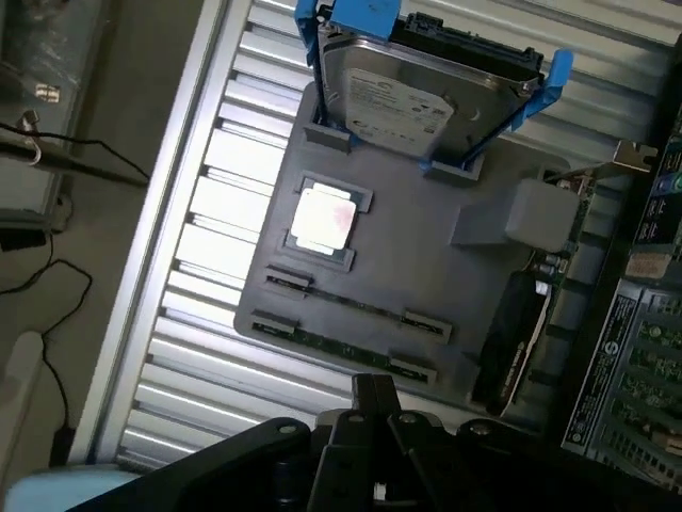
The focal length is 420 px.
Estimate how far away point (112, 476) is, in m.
0.306
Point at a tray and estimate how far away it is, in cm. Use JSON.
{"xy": [426, 267], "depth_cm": 32.5}
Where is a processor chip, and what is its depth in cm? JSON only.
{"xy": [324, 219], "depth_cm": 31.3}
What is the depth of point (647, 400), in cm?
28.1
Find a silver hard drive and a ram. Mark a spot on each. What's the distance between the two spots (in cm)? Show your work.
Silver hard drive: at (409, 101), depth: about 22.0 cm
Ram: at (339, 346), depth: about 32.6 cm
Gap across the image: about 15.4 cm
Depth gap = 32.6 - 22.0 = 10.6 cm
Total distance = sqrt(gap across the image^2 + depth gap^2) = sqrt(15.4^2 + 10.6^2) = 18.7 cm
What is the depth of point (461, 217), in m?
0.313
